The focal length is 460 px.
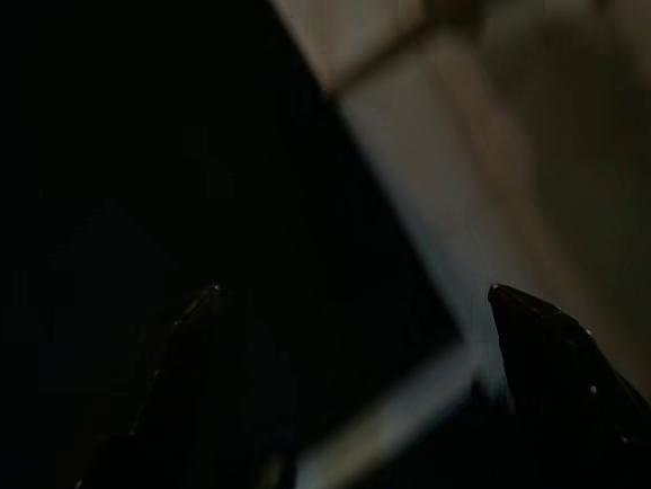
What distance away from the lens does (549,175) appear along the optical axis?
2.848 feet

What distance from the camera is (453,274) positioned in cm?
93.8

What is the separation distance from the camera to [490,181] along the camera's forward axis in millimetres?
896

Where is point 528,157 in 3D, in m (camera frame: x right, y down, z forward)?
(0.390, -0.167, 0.876)

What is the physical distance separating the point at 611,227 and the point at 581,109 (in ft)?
0.74

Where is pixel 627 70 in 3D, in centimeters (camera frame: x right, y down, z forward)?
(55.2, -31.8, 83.1)

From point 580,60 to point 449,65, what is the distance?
0.24m

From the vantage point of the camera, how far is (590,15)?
83.7 centimetres

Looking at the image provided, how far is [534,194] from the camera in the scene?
0.87m

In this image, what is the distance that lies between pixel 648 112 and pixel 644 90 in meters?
0.04

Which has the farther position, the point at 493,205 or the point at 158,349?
the point at 493,205

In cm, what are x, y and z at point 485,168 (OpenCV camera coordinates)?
(31.4, -14.9, 89.7)

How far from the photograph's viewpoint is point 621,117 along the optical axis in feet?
2.75

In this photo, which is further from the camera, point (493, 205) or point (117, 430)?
point (493, 205)

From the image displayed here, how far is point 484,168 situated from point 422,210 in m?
0.14

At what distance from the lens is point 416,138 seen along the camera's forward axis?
924 millimetres

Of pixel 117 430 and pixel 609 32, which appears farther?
pixel 609 32

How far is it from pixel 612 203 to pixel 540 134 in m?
0.18

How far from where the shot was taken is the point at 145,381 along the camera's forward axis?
7.5 cm

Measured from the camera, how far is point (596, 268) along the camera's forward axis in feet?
2.76

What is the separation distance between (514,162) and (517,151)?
22 millimetres
